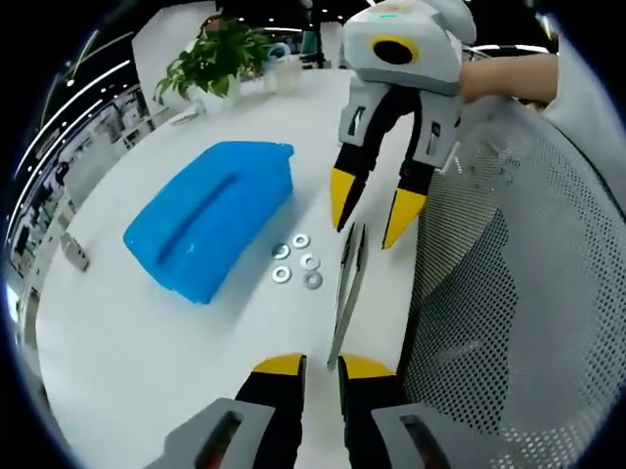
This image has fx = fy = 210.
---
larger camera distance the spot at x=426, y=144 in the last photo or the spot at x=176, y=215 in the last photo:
spot at x=176, y=215 in the last photo
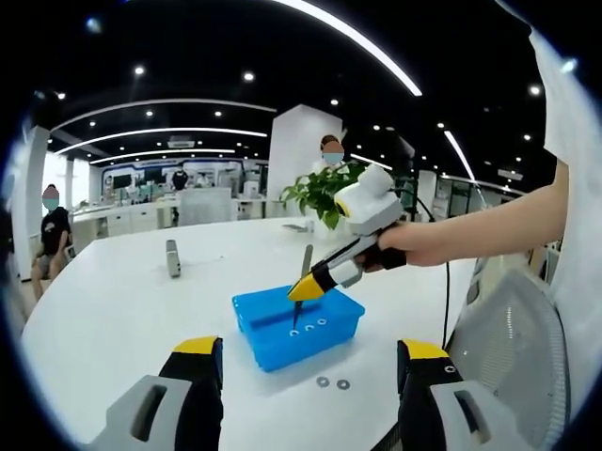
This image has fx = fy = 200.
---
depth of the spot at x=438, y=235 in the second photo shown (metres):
0.196
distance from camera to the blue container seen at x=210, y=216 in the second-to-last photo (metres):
0.209
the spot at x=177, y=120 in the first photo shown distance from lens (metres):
0.599
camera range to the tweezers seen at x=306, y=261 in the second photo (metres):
0.262
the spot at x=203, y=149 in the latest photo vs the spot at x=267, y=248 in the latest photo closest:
spot at x=267, y=248 in the latest photo
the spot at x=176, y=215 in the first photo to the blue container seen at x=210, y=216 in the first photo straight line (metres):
0.044
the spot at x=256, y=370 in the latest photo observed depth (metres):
0.211
